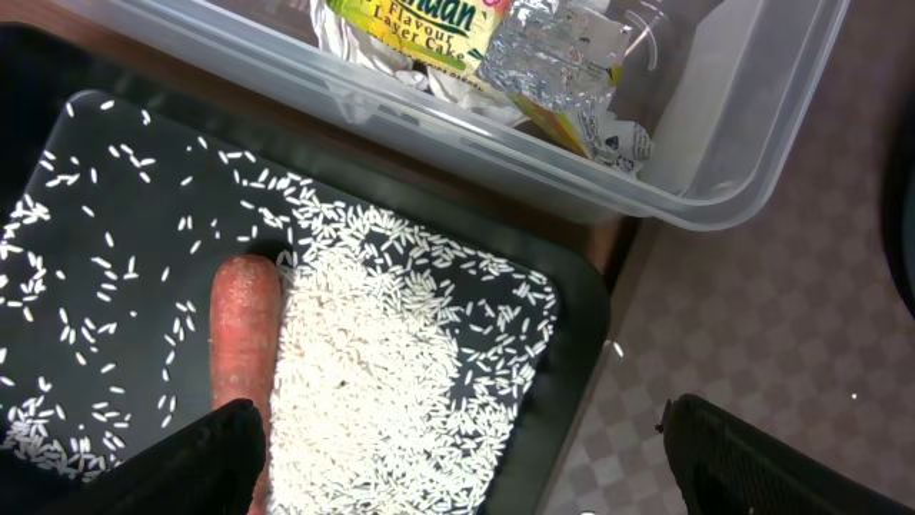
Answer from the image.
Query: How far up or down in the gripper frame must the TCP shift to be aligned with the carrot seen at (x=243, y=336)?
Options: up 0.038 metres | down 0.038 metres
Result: down 0.038 metres
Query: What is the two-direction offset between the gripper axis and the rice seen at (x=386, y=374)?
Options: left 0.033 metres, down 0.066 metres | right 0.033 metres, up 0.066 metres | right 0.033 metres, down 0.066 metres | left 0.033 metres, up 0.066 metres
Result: left 0.033 metres, down 0.066 metres
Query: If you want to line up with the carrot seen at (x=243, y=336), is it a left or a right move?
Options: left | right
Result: left
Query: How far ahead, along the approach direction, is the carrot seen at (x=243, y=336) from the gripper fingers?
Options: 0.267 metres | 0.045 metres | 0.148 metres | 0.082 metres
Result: 0.082 metres
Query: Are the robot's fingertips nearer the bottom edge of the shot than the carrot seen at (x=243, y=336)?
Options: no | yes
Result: yes
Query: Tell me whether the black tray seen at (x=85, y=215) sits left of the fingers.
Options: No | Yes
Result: Yes
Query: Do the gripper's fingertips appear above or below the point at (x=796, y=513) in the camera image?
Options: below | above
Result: above
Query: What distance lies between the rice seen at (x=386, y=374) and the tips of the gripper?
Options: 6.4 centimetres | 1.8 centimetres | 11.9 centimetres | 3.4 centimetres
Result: 11.9 centimetres
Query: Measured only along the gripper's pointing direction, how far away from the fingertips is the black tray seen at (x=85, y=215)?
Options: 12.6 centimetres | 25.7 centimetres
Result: 12.6 centimetres
